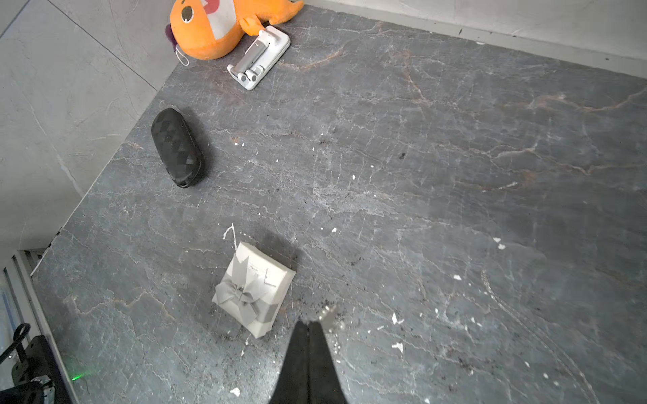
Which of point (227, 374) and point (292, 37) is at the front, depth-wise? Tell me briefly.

point (227, 374)

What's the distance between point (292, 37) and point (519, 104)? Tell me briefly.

Looks like 34.1 cm.

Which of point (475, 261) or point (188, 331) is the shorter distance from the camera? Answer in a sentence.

Point (475, 261) is closer to the camera.

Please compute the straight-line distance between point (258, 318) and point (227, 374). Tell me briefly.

Around 9.7 cm.

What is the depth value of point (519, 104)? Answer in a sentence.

It's roughly 25.5 cm from the lens.

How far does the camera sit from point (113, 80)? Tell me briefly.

Depth: 48.4 cm.

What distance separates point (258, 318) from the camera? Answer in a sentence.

It's roughly 24.4 cm from the lens.

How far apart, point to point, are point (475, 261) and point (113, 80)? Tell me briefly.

About 70.9 cm apart.

